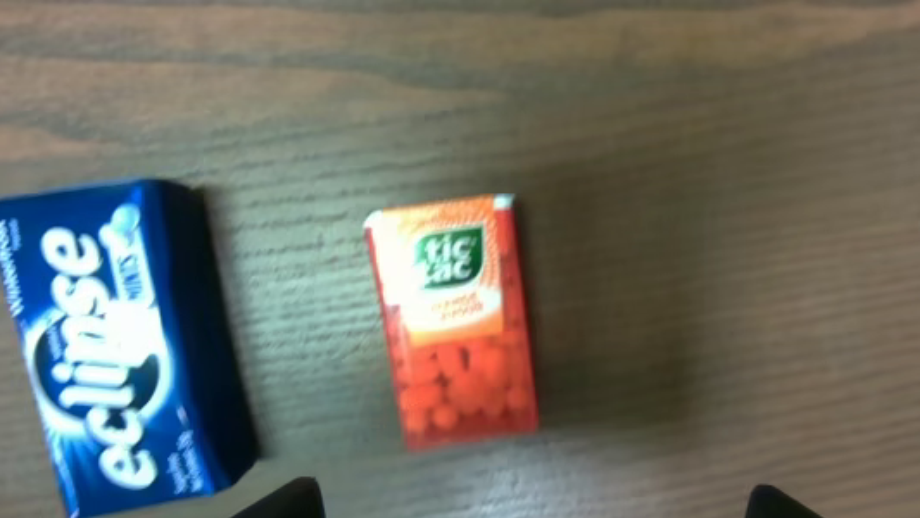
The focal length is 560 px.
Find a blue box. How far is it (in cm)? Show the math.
Position in the image: (123, 346)
Endpoints: (87, 187), (159, 503)
Size in the image = √((159 − 87)² + (503 − 187)²) = 324 px
Actual size ≈ 7.7 cm
Depth = focal length × actual size / size in the image = 560 × 7.7 / 324 = 13.3 cm
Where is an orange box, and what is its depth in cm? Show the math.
Position in the image: (453, 320)
Endpoints: (437, 203), (470, 439)
Size in the image = √((470 − 437)² + (439 − 203)²) = 238 px
Actual size ≈ 6.1 cm
Depth = focal length × actual size / size in the image = 560 × 6.1 / 238 = 14.4 cm
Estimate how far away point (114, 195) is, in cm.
12.9
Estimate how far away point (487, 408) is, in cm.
14.7
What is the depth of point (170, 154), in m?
0.150
